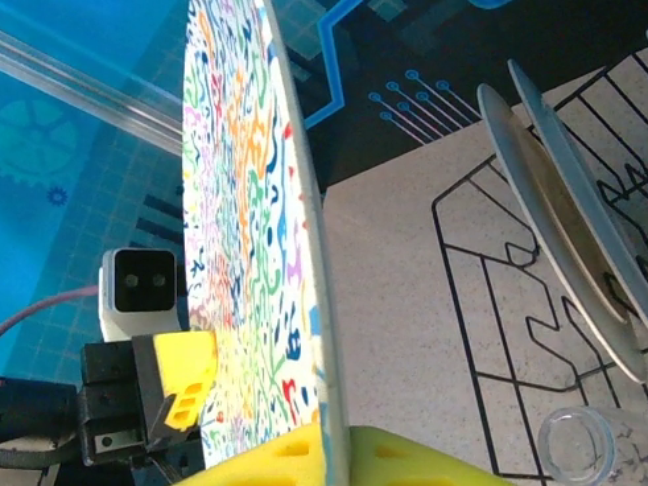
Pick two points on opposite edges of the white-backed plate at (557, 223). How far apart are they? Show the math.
Actual size ≈ 22.6 cm
Opposite edges: (482, 85), (642, 381)
Size in the image = √((642 - 482)² + (381 - 85)²) = 336 px
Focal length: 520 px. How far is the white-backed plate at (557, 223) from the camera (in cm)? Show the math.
Distance = focal length × actual size / size in the image = 520 × 22.6 / 336 = 35.0 cm
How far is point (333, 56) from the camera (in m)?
0.670
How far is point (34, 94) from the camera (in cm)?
79.3
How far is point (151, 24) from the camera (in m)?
0.679
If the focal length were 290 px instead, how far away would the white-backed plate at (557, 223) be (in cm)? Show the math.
Distance = focal length × actual size / size in the image = 290 × 22.6 / 336 = 19.5 cm
